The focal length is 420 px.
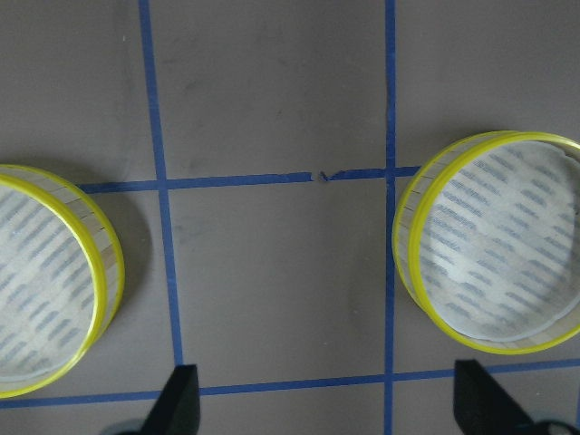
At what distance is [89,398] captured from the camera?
0.472 metres

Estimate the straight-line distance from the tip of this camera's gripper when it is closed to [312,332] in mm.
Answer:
320

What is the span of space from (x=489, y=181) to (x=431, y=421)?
29.5cm

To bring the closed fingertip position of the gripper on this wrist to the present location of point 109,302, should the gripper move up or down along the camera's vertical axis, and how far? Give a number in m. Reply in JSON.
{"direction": "down", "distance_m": 0.026}

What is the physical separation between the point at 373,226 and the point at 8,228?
36.8cm

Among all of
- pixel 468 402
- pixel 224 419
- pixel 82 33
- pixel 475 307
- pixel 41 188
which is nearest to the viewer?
pixel 468 402

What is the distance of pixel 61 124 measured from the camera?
41.4cm

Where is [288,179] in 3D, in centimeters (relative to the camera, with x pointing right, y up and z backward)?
(-0.7, 3.6, -43.7)

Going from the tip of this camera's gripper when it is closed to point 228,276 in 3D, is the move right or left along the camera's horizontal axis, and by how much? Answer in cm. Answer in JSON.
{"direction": "left", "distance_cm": 8.3}

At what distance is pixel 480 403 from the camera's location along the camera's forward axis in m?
0.125

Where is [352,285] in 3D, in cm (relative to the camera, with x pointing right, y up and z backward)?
(6.4, -7.8, -46.4)

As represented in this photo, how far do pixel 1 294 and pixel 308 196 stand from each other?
1.072ft

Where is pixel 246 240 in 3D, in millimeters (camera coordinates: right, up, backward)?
(-52, -28, -447)

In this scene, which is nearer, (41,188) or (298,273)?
(41,188)

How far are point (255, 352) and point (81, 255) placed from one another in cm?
21.1

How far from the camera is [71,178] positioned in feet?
1.394

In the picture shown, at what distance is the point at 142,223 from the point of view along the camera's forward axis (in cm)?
43.8

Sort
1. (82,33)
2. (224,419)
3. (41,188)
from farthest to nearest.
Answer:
(224,419)
(82,33)
(41,188)

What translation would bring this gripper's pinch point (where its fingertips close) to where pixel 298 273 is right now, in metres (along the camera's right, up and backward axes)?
(-0.007, -0.004, -0.298)

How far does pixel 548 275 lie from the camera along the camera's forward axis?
0.448 meters

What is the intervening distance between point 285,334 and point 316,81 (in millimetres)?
276

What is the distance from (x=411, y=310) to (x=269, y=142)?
0.245m

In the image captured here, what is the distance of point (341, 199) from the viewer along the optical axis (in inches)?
17.49

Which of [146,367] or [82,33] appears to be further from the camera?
[146,367]

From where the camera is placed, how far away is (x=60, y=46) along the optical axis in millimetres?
401

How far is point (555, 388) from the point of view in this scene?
1.650 ft

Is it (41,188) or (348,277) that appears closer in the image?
(41,188)
